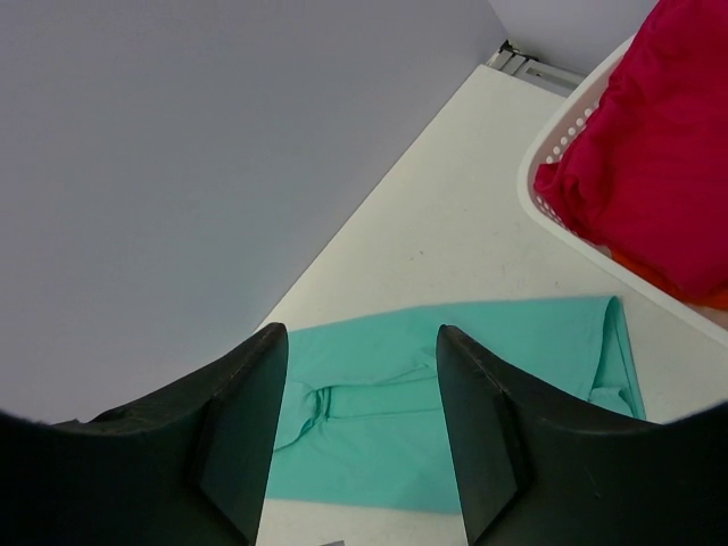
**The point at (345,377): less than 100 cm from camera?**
yes

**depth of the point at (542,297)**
~46.0 cm

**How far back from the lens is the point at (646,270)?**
~36.4 cm

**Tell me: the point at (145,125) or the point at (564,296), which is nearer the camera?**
the point at (564,296)

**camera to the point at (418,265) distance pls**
~59.2 cm

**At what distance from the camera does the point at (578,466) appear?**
~5.0 cm

